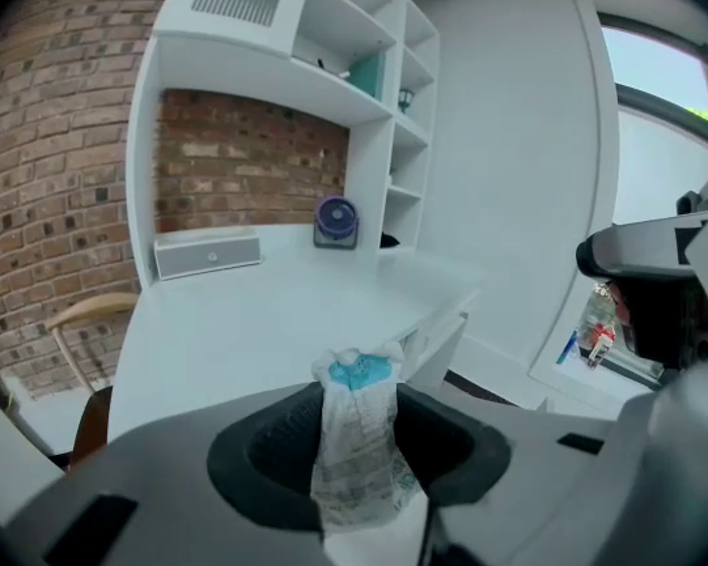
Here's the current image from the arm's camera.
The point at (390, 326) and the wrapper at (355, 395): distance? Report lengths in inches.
It's about 7.9 inches.

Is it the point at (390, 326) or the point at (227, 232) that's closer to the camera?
Looks like the point at (390, 326).

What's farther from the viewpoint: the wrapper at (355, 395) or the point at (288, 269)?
The point at (288, 269), it's more distant.

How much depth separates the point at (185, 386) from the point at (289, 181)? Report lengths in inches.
Approximately 22.6 inches.

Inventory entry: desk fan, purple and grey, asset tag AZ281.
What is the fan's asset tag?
The fan's asset tag is AZ281.

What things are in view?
A white desk with shelves, a purple and grey fan, a wooden chair, a long pale box, a brick wall, a window and a crumpled white item in a gripper.

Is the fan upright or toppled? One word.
Upright

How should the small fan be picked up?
Grip it gently by its base or outer frame, keeping clear of the blades.

